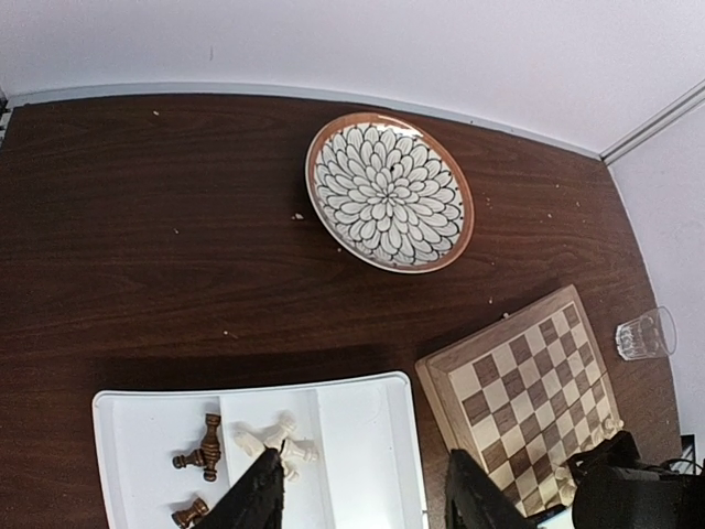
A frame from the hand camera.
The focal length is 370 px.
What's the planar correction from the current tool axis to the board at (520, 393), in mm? 177 mm right, 195 mm down
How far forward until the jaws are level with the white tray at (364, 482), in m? approximately 0.141 m
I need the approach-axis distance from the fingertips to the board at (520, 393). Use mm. approximately 233 mm
